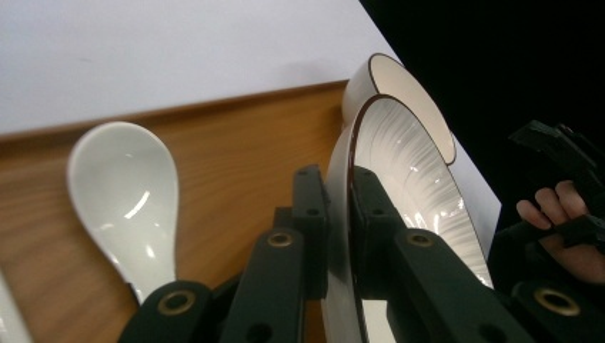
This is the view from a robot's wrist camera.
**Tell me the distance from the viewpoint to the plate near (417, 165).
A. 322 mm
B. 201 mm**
B. 201 mm

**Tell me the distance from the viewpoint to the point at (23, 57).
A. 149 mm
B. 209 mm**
A. 149 mm

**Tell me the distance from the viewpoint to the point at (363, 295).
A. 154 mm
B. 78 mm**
B. 78 mm

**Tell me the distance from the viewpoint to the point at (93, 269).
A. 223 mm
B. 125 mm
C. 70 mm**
B. 125 mm

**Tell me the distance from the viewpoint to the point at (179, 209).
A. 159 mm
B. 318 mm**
A. 159 mm

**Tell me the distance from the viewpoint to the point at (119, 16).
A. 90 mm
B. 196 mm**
B. 196 mm

